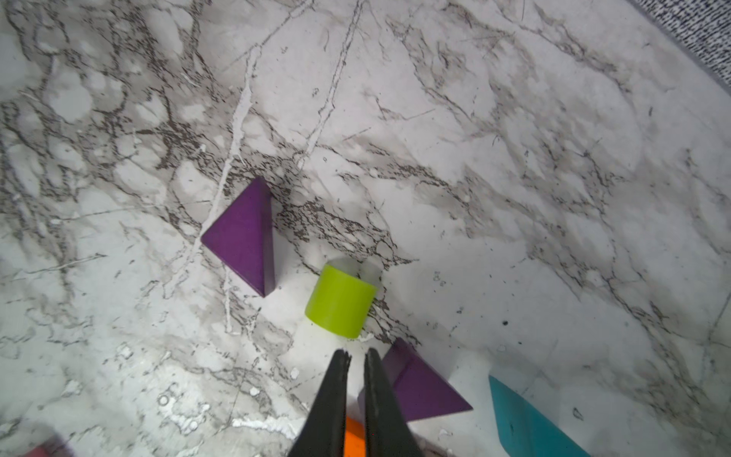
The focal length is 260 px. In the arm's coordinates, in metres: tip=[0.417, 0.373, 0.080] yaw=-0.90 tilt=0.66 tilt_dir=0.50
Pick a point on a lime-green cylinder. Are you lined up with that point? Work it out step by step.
Lime-green cylinder: at (340, 301)
Where the gripper would land, going straight down: (348, 340)
Error right in the image ≈ -0.005 m
Error up in the image ≈ 0.019 m
Image right, in the arm's axes = (cos(yaw), sin(yaw)) = (cos(-0.90), sin(-0.90)) = (0.622, -0.783)
Image up, in the arm's axes = (-sin(yaw), cos(yaw)) = (0.783, 0.622)
Move = error right × image right + error up × image up = -0.005 × (0.622, -0.783) + 0.019 × (0.783, 0.622) = (0.012, 0.016) m
Goal = tip + move = (0.417, 0.373) + (0.012, 0.016) = (0.429, 0.389) m
Length of the move = √(0.012² + 0.016²) = 0.02000 m
Lined up (within 0.02 m)? 0.02000 ≥ 0.02, so no
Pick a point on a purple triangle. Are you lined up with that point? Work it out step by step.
Purple triangle: at (422, 387)
Where the gripper would land, going straight down: (348, 340)
Error right in the image ≈ 0.037 m
Error up in the image ≈ -0.019 m
Image right, in the arm's axes = (cos(yaw), sin(yaw)) = (cos(-0.90), sin(-0.90)) = (0.622, -0.783)
Image up, in the arm's axes = (-sin(yaw), cos(yaw)) = (0.783, 0.622)
Move = error right × image right + error up × image up = 0.037 × (0.622, -0.783) + (-0.019) × (0.783, 0.622) = (0.008, -0.041) m
Goal = tip + move = (0.417, 0.373) + (0.008, -0.041) = (0.425, 0.332) m
Length of the move = √(0.008² + (-0.041)²) = 0.042 m
Lined up (within 0.02 m)? 0.042 ≥ 0.02, so no
